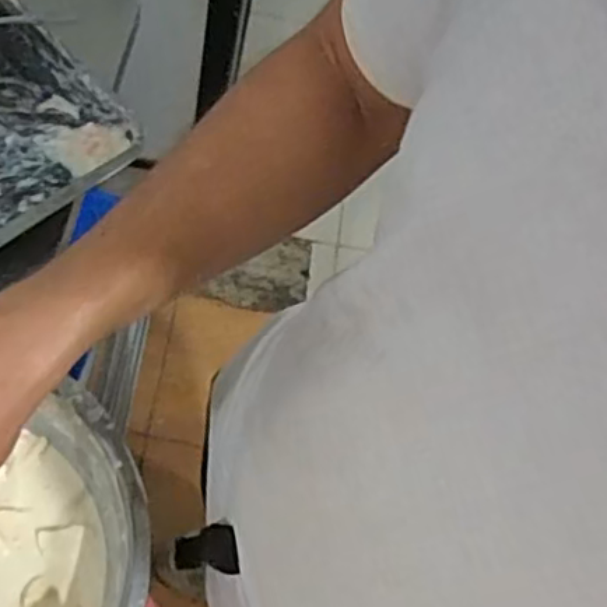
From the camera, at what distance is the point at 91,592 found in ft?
1.875

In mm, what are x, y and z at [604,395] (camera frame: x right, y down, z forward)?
(71, 22, 218)

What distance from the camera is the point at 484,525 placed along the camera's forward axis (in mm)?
260

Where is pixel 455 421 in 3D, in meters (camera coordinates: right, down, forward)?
(0.044, 0.036, 0.269)

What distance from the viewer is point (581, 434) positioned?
0.740 feet

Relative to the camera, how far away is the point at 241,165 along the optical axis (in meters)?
0.395

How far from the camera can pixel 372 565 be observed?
31.5 cm

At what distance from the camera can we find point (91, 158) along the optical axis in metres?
0.741

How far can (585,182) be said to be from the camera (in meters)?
0.215

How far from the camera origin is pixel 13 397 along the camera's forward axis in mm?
355

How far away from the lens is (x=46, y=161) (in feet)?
2.412
